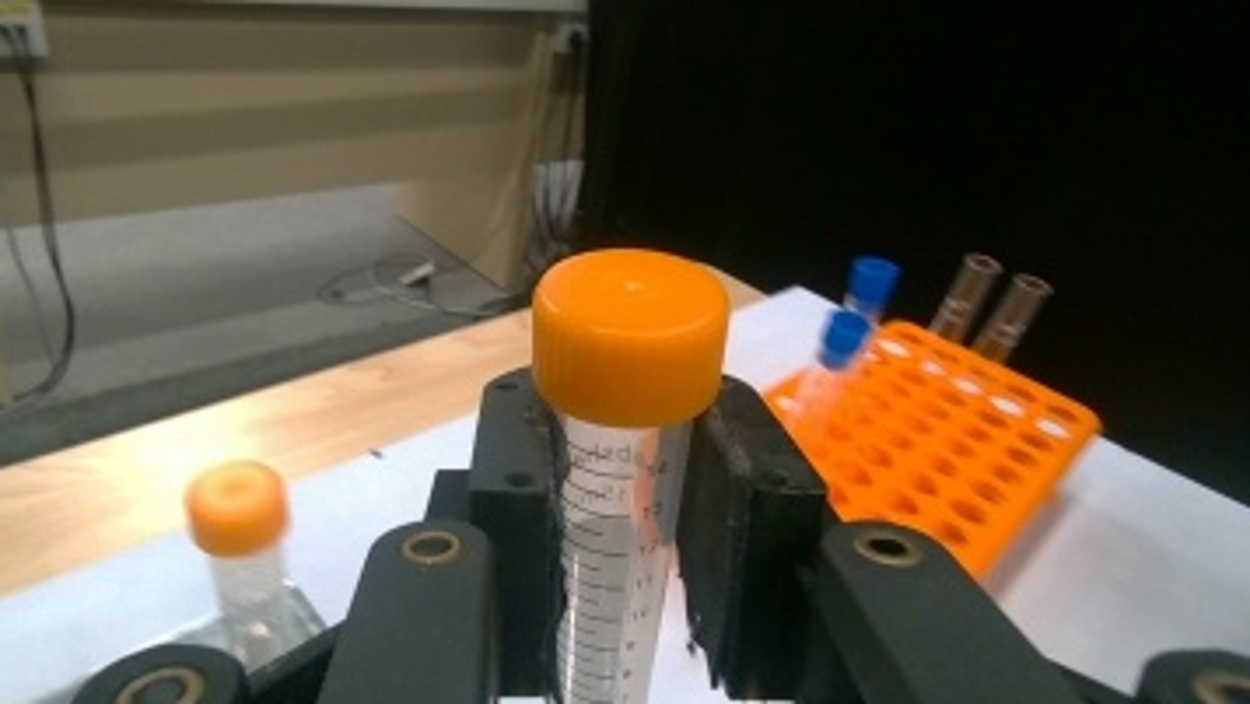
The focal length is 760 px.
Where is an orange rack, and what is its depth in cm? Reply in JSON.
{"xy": [947, 446], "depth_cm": 37.0}
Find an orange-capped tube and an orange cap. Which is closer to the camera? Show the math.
Orange-capped tube: at (232, 495), depth ≈ 16.4 cm
Orange cap: at (632, 306), depth ≈ 8.4 cm
Comparison: 8.4 < 16.4
Closer to the camera: orange cap
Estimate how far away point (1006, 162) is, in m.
0.98
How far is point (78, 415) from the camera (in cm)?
140.8
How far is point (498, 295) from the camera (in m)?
2.01
